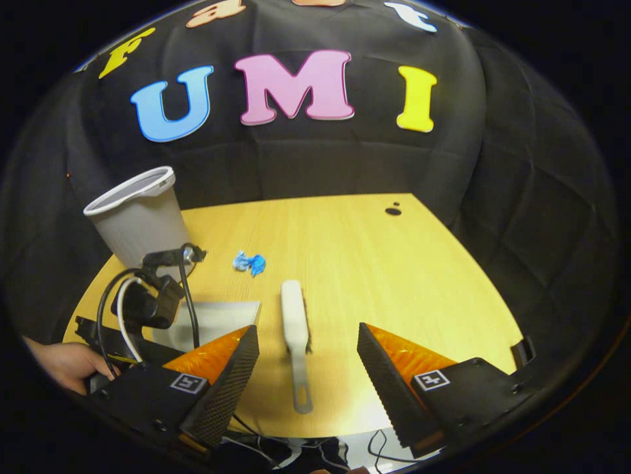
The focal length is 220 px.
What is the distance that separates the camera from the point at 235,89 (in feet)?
1.34

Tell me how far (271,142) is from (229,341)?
0.58m

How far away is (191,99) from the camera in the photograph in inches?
15.61

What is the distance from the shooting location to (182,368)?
0.07m

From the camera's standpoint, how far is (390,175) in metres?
0.66

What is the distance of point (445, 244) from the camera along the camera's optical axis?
486 mm

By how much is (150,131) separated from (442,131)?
976mm

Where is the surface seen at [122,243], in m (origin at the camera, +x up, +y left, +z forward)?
(-0.010, 0.357, 0.266)

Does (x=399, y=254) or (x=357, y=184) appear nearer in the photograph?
(x=399, y=254)

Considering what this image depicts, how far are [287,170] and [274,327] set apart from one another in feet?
1.64

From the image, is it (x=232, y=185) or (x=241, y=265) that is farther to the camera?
(x=232, y=185)

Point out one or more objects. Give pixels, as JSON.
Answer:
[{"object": "black cloth wall", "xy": [535, 197]}]

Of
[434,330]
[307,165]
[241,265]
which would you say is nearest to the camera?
[434,330]

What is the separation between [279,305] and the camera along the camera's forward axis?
356mm

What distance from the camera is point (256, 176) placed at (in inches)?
24.07

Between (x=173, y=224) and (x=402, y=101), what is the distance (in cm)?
72.5

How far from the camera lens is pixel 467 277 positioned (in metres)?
0.38

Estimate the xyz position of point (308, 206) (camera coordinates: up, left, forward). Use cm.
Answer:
(10.9, 2.1, 65.2)
